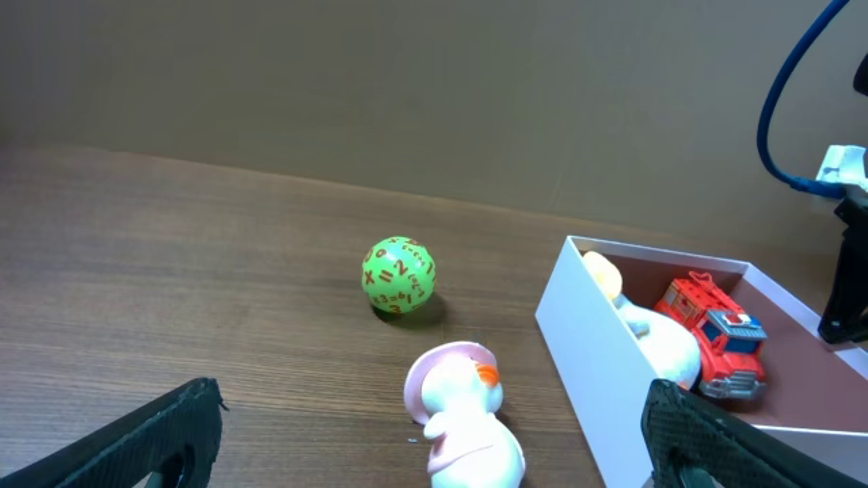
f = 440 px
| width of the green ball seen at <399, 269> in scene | 60 mm. |
